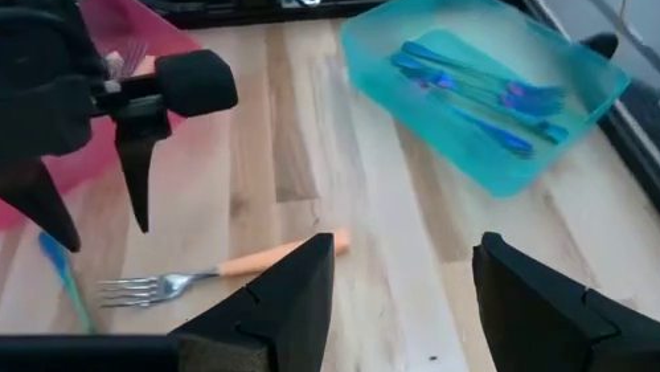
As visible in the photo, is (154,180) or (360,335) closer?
(360,335)

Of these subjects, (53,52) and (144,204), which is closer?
(53,52)

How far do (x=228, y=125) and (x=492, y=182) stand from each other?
280mm

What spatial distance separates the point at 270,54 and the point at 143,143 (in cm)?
32.3

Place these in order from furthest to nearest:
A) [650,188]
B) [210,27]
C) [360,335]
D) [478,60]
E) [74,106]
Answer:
1. [210,27]
2. [478,60]
3. [650,188]
4. [360,335]
5. [74,106]

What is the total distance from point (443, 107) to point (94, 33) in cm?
42.7

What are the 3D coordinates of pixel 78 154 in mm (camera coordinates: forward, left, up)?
(405, 227, 29)

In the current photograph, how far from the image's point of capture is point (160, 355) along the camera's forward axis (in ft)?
0.123

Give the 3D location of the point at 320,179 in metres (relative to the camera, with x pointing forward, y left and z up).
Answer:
(0.425, 0.008, 0.007)

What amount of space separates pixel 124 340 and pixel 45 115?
0.172m

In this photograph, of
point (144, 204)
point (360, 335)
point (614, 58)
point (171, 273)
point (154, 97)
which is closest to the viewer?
point (154, 97)

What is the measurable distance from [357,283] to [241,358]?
0.314 m

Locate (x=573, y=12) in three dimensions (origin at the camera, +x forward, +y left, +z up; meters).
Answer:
(2.230, -1.334, 0.950)

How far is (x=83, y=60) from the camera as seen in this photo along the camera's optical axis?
7.63 inches

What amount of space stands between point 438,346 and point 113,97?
279mm

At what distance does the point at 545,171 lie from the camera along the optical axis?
1.392ft

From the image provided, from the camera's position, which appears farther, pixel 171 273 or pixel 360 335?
pixel 171 273

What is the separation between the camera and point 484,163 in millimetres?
392

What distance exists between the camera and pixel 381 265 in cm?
36.9

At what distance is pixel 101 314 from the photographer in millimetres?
351

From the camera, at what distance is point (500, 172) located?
0.381 metres

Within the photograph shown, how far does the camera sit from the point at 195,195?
1.366ft

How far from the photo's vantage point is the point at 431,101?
0.401 meters
